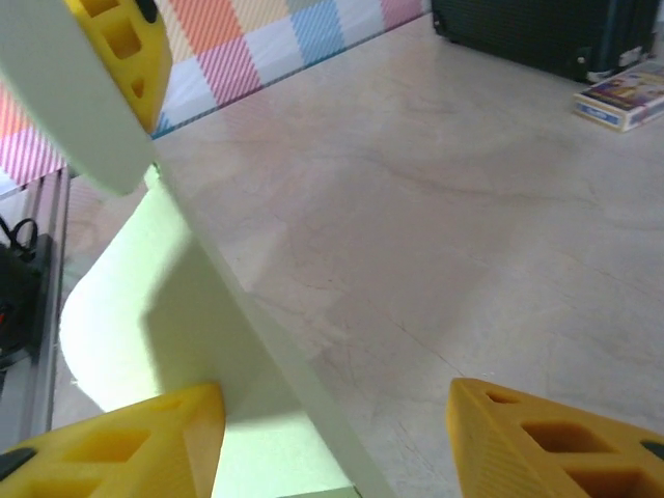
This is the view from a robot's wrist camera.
The side-to-side move that centers the gripper on the box seen at x=259, y=342 is 0.016 meters to the left.
The up/down offset of the box seen at x=259, y=342 from the tool axis, in the gripper frame, is 0.015 meters up.
